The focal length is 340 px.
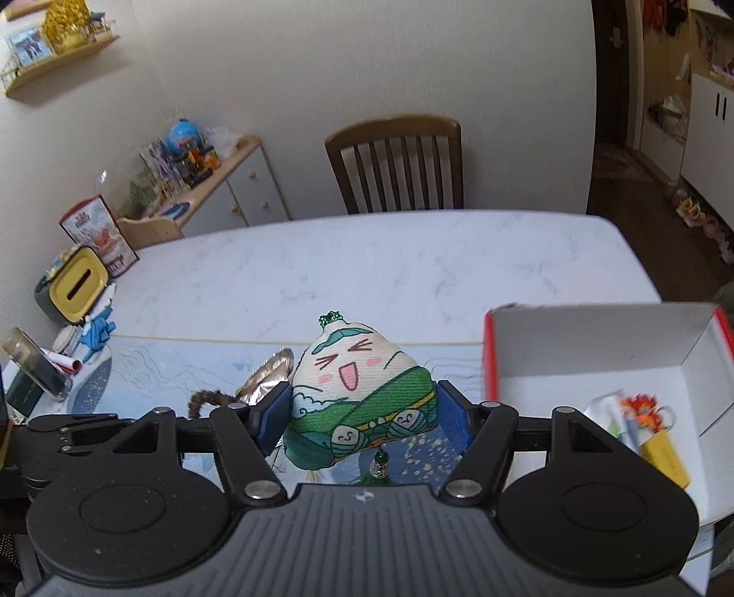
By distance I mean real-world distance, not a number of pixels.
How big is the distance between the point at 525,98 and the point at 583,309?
1.027 meters

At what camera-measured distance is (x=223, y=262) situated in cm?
65.1

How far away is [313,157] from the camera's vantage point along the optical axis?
122.4 centimetres

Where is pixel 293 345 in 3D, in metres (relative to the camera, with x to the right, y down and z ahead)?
(-0.094, 0.052, 0.456)

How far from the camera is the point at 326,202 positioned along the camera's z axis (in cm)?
136.9

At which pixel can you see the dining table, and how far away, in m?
[413, 267], 0.512 m

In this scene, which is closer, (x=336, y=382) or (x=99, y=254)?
(x=336, y=382)

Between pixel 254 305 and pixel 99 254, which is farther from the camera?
pixel 99 254

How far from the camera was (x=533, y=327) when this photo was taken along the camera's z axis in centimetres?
29.1

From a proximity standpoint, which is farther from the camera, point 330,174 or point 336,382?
point 330,174

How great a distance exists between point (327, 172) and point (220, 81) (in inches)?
22.59

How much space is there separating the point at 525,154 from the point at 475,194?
26.2cm

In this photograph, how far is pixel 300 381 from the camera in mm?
134

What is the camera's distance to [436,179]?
110.0cm

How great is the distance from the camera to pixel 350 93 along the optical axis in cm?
102.0

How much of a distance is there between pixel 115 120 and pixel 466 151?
1269mm

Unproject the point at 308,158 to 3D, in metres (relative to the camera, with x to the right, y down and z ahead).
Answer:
(-0.211, -0.570, 1.226)

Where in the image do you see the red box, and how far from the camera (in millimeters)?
[610,354], 296 millimeters

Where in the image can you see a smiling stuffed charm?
(356, 391)

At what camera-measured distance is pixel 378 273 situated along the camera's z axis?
518mm
